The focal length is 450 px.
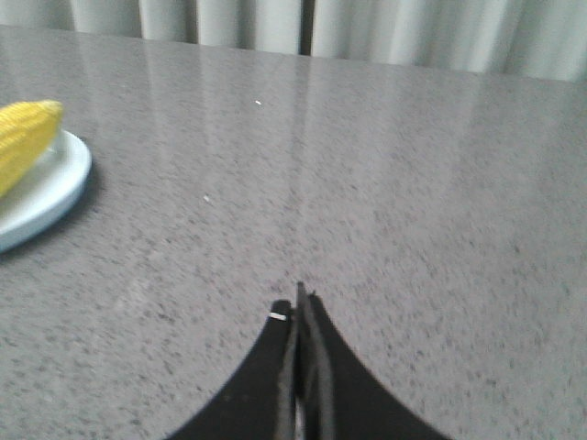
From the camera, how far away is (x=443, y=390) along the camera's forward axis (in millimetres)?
215

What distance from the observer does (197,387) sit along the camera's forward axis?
21.0 centimetres

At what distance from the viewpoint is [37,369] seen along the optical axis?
213mm

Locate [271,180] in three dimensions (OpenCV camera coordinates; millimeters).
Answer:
(-16, -24, 368)

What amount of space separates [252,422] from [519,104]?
1.874ft

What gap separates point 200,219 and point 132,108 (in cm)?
21.7

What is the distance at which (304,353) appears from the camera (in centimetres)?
8.8

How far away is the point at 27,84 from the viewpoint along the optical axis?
1.683 feet

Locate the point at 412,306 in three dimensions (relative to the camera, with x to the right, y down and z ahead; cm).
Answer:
(6.9, 5.5, 25.8)

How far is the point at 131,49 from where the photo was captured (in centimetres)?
64.4

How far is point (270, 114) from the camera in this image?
0.480 metres

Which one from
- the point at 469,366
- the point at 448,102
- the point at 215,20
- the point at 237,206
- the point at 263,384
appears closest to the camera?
the point at 263,384

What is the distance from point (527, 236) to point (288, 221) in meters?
0.169

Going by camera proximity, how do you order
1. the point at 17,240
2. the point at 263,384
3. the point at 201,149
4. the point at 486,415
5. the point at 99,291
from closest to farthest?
1. the point at 263,384
2. the point at 486,415
3. the point at 99,291
4. the point at 17,240
5. the point at 201,149

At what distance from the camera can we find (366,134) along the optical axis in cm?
45.0

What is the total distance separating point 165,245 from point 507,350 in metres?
0.207

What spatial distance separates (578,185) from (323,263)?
9.78 inches

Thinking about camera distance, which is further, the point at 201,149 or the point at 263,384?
the point at 201,149

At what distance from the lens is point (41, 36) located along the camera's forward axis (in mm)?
674

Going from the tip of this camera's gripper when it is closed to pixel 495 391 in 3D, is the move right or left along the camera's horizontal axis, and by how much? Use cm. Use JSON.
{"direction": "right", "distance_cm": 9.4}

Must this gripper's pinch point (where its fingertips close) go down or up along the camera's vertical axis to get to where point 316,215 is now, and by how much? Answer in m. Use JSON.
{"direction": "up", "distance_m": 0.027}

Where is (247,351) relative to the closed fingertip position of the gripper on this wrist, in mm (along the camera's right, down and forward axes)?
(-25, 39, 111)

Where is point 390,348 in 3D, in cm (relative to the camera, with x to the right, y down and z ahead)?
(5.1, 7.2, 23.3)

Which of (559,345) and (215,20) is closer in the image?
(559,345)

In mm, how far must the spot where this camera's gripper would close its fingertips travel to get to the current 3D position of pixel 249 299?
144

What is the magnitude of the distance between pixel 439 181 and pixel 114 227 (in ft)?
0.841

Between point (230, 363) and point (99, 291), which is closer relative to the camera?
point (230, 363)
